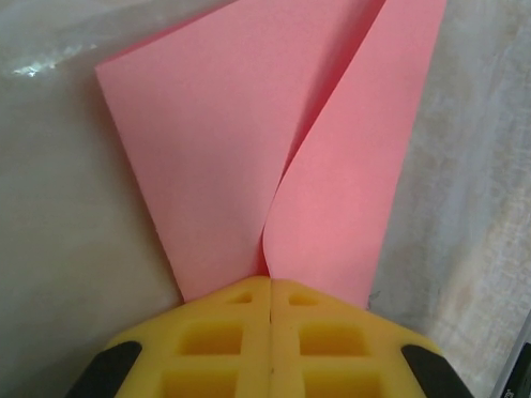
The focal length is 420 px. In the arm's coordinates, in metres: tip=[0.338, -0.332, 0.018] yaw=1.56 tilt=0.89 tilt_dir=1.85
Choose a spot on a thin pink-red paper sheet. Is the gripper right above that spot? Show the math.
Thin pink-red paper sheet: pixel (264, 113)
Where the gripper would land: (258, 291)
Error right in the picture ≈ -0.003 m
Error up in the picture ≈ 0.042 m
Picture right, in the arm's axes = (cos(yaw), sin(yaw)) = (cos(1.56), sin(1.56)) = (0.011, 1.000)
Picture up, in the arm's axes = (-sin(yaw), cos(yaw)) = (-1.000, 0.011)
Move = error right × picture right + error up × picture up = -0.003 × (0.011, 1.000) + 0.042 × (-1.000, 0.011) = (-0.042, -0.003) m
Target = tip + move = (0.338, -0.332) + (-0.042, -0.003) = (0.296, -0.335) m
Distance to move = √((-0.042)² + (-0.003)²) = 0.042 m
Lined up (within 0.02 m)? 0.042 ≥ 0.02, so no
